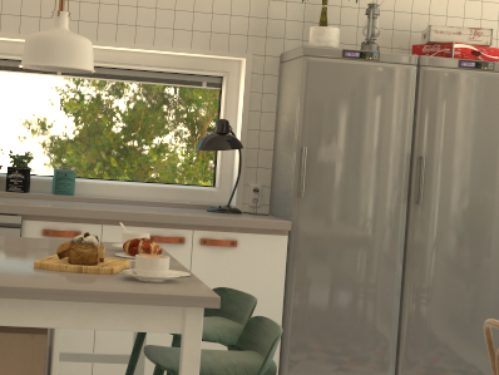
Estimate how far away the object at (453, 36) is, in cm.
560.3
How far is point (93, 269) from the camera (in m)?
3.232
